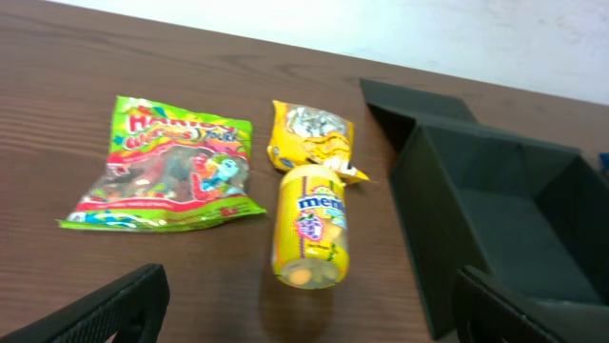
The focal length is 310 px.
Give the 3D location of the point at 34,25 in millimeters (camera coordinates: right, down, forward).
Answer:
(-385, -207, 432)

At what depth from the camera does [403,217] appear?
31.5 cm

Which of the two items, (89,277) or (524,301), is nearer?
(524,301)

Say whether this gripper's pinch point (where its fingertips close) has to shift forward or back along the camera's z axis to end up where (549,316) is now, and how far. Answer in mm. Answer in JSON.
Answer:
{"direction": "back", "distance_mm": 33}

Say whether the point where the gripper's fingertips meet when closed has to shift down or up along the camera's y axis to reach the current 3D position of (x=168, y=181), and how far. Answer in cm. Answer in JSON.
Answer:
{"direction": "up", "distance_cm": 2.6}

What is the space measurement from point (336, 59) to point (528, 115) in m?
0.385

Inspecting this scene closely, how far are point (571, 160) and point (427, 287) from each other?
0.237 metres

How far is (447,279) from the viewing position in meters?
0.233

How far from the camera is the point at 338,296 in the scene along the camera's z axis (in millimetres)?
246

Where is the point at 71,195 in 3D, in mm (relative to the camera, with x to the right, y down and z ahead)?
(-198, 20, 257)

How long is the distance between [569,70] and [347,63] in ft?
1.735

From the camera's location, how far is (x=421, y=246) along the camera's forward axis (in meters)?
0.277

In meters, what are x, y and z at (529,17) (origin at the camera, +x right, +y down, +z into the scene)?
(0.439, -0.305, 0.604)

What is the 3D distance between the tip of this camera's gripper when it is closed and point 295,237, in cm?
11.9

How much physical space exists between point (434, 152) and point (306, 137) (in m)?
0.128

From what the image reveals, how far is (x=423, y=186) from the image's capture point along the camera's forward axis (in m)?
0.289

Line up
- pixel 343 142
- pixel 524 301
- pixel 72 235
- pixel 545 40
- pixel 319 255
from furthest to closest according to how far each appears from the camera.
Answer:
pixel 545 40, pixel 343 142, pixel 72 235, pixel 319 255, pixel 524 301

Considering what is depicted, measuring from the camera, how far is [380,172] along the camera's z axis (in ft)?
1.207

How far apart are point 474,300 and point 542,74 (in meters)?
0.815

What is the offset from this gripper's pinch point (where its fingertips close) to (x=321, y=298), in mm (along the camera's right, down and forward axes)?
(12, 65, 146)

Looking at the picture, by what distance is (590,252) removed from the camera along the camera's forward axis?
314mm

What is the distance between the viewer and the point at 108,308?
6.9cm

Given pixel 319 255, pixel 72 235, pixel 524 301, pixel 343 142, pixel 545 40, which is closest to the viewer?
pixel 524 301

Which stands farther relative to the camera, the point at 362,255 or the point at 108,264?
the point at 362,255

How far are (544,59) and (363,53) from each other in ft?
1.330

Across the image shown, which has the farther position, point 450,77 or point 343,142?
point 450,77

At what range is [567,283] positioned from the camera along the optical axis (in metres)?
0.307
